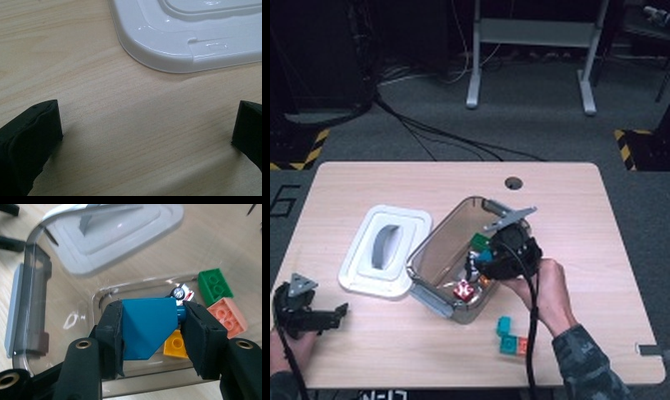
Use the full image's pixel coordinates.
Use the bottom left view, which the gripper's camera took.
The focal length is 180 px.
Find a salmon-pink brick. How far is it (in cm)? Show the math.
Pixel: (227, 317)
Opposite edges: (217, 301), (239, 334)
Size in pixels = √((239 - 217)² + (334 - 301)²) = 40 px
Real size ≈ 4.8 cm
Distance from the camera = focal length · real size / size in pixels = 180 · 4.8 / 40 = 21.6 cm
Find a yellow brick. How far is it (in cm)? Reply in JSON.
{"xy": [175, 346], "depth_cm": 21.9}
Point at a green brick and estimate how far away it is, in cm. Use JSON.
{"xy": [214, 286], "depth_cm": 24.4}
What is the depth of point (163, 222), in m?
0.32
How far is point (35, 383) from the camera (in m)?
0.06
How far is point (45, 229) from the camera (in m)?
0.17
